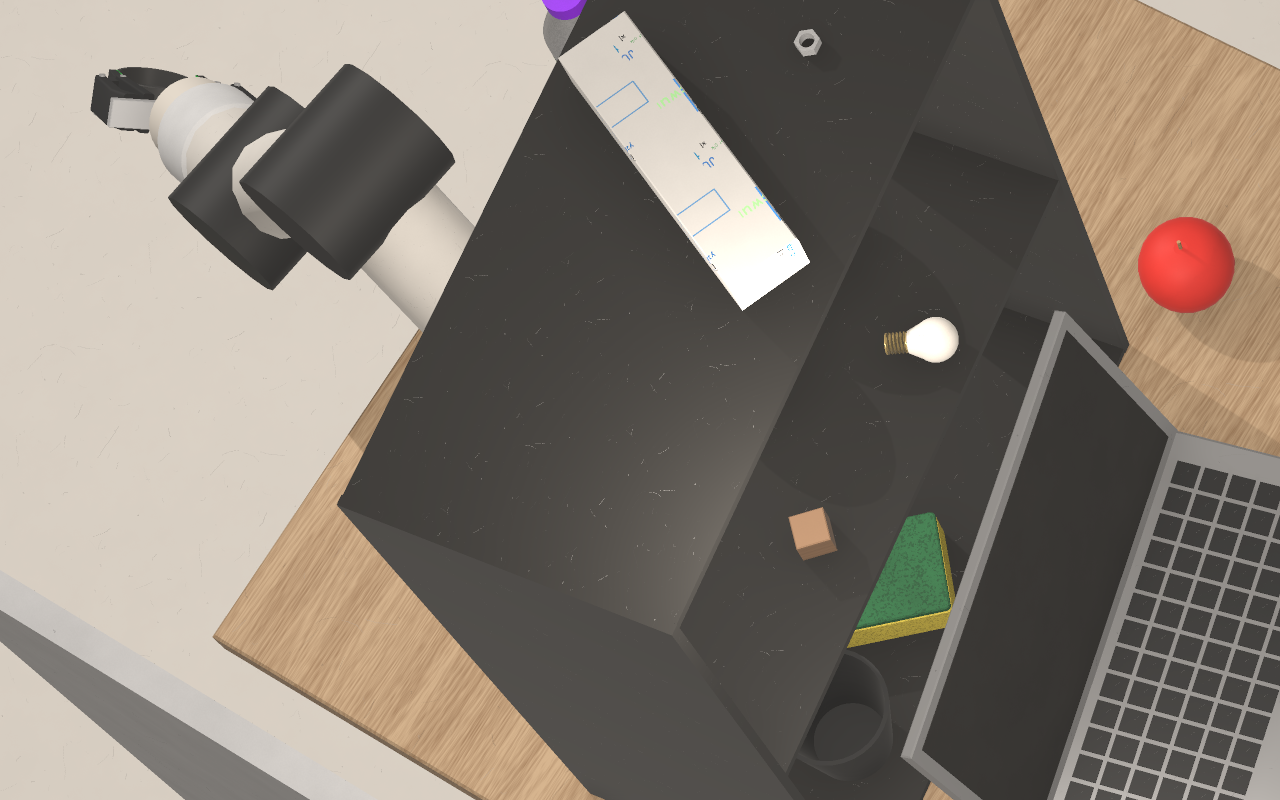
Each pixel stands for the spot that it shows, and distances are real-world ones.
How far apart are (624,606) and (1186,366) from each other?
2.326 ft

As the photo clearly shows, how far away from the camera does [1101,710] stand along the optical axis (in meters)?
2.999

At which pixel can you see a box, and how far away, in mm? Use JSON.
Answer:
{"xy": [684, 160], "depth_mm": 2546}

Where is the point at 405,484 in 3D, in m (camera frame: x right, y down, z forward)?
(-0.129, 0.047, 2.554)

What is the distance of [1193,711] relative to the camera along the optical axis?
9.791 feet

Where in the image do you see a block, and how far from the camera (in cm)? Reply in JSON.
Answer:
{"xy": [813, 533], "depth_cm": 276.9}

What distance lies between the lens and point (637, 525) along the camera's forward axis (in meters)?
2.512

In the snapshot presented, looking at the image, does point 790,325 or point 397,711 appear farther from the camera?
point 397,711

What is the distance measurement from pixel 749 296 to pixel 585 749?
0.491m

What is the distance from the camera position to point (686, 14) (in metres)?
2.618

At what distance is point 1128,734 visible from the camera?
9.811 feet

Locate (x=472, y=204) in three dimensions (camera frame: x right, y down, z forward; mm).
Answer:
(-154, -180, 4270)

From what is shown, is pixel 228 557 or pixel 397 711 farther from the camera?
pixel 228 557

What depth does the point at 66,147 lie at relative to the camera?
4395 millimetres

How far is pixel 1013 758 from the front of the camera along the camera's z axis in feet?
9.628

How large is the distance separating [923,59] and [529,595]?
0.369 metres

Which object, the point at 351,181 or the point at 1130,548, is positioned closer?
the point at 351,181

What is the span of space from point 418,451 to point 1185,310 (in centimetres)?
70.9

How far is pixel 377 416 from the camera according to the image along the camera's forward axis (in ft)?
10.544
